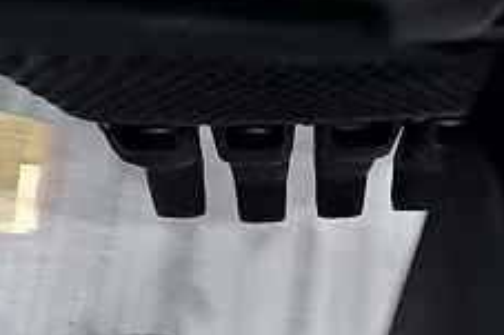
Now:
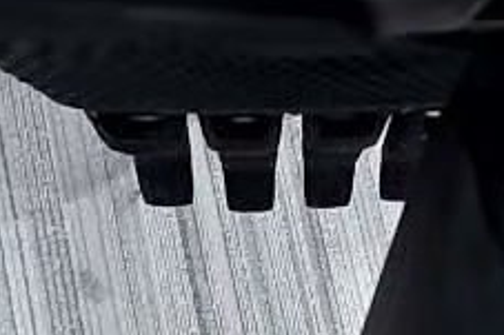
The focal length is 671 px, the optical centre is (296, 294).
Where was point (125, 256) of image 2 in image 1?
[238, 290]
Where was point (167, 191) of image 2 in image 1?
on the gripper
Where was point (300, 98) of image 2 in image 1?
on the gripper
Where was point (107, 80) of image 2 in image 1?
on the gripper
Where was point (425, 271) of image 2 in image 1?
on the gripper
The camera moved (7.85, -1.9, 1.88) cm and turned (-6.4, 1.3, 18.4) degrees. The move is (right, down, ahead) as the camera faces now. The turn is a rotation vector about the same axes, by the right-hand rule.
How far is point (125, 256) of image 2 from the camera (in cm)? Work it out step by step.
Same point in image 1: (238, 290)
Lens distortion: small
Without the rotation = (238, 290) rotated by (6.4, -1.3, -18.4) degrees = (212, 237)
Shift in x = 212 - 125 = 87 px
Pixels from centre = 212 - 296 = -84 px
Depth = (focal length · move right - pixels from centre · move ahead) / shift = (671 · 7.85 - (-84) · 1.88) / 87 = (5267.35 - (-157.92)) / 87 = 5425.27 / 87 = 62.4 cm
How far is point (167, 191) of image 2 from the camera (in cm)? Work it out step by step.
Same point in image 1: it moves with the camera, so can't triangulate
Estimated depth ≈ 15.2 cm
